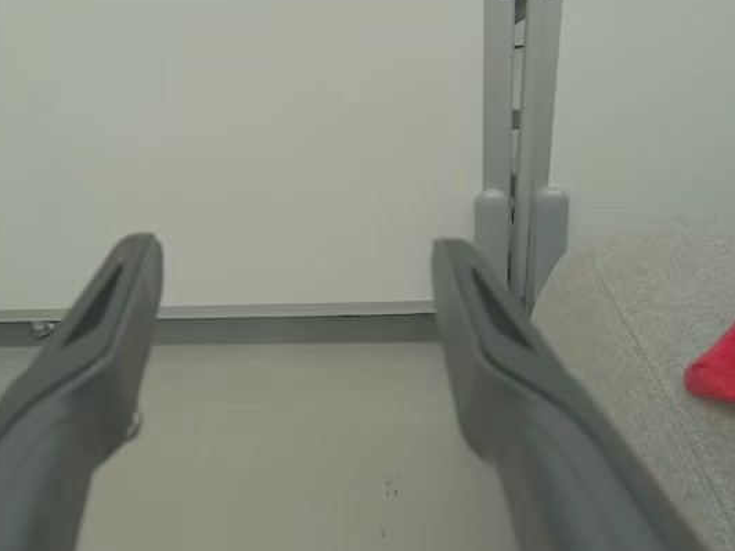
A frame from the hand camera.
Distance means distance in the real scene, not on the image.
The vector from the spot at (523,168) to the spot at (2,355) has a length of 79.8 cm.
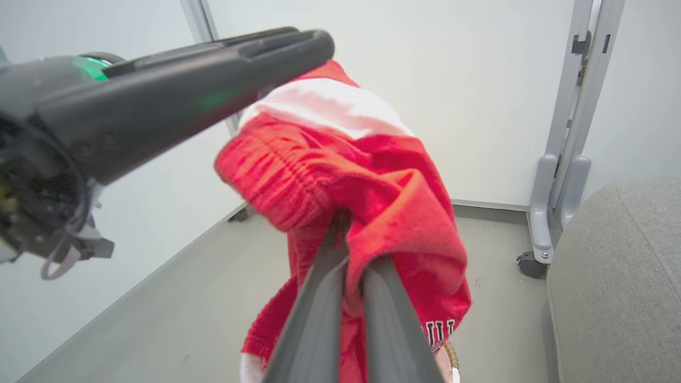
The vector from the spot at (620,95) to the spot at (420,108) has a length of 41.7 cm.
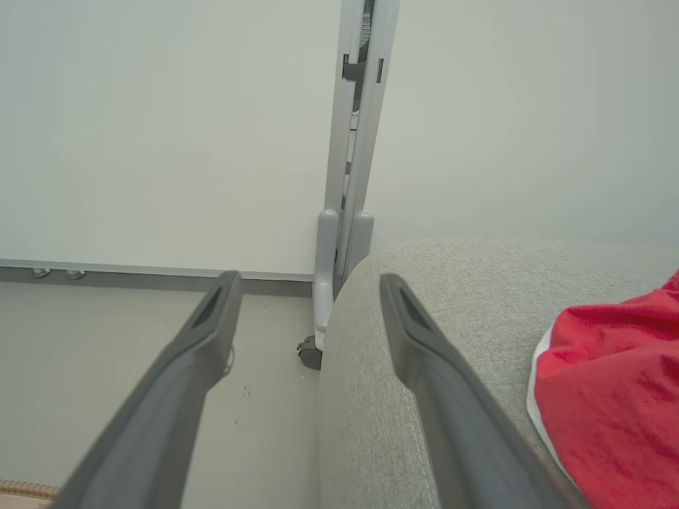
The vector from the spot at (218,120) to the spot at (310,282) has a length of 42.8 cm.
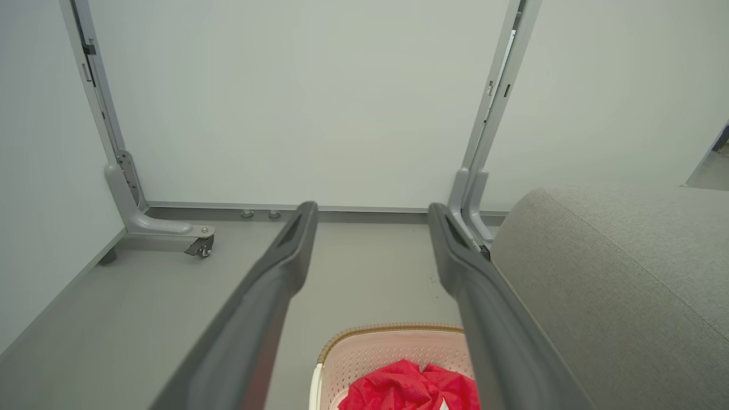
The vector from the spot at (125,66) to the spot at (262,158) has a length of 36.6 cm.
